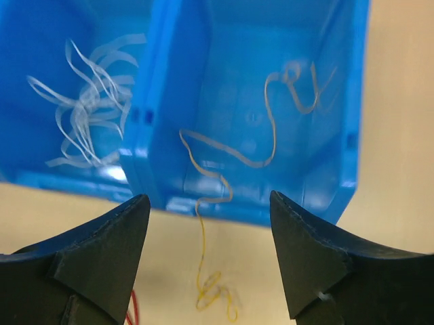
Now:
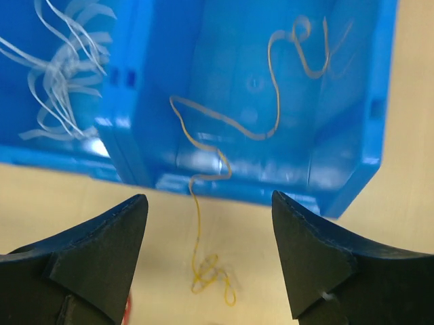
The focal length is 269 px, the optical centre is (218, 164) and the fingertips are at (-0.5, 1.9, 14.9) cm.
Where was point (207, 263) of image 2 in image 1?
[210, 280]
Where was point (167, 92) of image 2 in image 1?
[178, 126]
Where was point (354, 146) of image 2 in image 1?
[336, 173]
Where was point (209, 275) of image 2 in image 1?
[213, 292]
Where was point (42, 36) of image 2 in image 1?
[70, 78]
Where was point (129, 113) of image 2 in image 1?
[147, 144]
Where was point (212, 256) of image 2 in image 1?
[216, 273]
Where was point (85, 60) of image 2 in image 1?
[104, 98]
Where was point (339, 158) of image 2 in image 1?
[325, 183]
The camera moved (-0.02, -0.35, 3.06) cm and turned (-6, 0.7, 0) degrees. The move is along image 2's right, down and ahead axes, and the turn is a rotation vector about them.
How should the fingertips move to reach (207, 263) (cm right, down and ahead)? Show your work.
In image 1: (210, 280)
Lens distortion: small, but the point shifts too little to triangulate reliably
Depth by eye ≈ 25.7 cm
Right of the camera = (x − centre x) × depth / focal length = (207 − 218) × 25.7 / 269 = -1.1 cm
Down from the camera = (y − centre y) × depth / focal length = (263 − 164) × 25.7 / 269 = 9.5 cm
From the fingertips = (right, down, depth) − fingertips = (-1.1, 9.5, 25.7) − (-0.5, 1.9, 14.9) = (-0.6, 7.6, 10.8) cm
Would closing now pinch that exact spot? no
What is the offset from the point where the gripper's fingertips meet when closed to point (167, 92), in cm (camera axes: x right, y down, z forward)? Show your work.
In image 1: (178, 126)
Lens distortion: small
Without the rotation = (178, 126) rotated by (6, -0.7, 0) degrees = (174, 97)
Shift in x = 174 − 167 = 7 px, too small to triangulate
Depth by eye ≈ 21.7 cm
Right of the camera = (x − centre x) × depth / focal length = (167 − 218) × 21.7 / 269 = -4.1 cm
Down from the camera = (y − centre y) × depth / focal length = (92 − 164) × 21.7 / 269 = -5.8 cm
From the fingertips = (right, down, depth) − fingertips = (-4.1, -5.8, 21.7) − (-0.5, 1.9, 14.9) = (-3.6, -7.7, 6.8) cm
Would closing now pinch that exact spot? no
